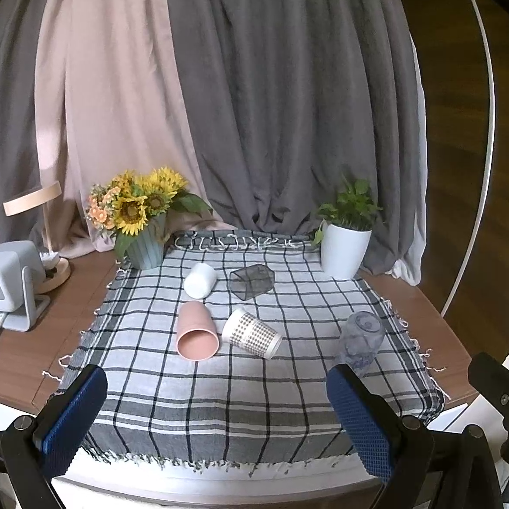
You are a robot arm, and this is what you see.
1. To move the view from the dotted paper cup seen at x=251, y=333 over to the sunflower vase, should the frame pan right or left?
Left
2. If this were one lens of a stereo pair, which would show the larger disparity between left and right images: the sunflower vase or the dotted paper cup seen at x=251, y=333?
The dotted paper cup
3. For someone facing the lens head-on, which arm, left or right, would have to reach across their body to touch the projector?
Left
4. If a printed copy of the photo were rotated by 180 degrees twice, where would the projector be, left or right?
Left
5. Tapping the dotted paper cup seen at x=251, y=333 on its right side as the camera sees it: will that move the dotted paper cup seen at x=251, y=333 away from the sunflower vase?
No
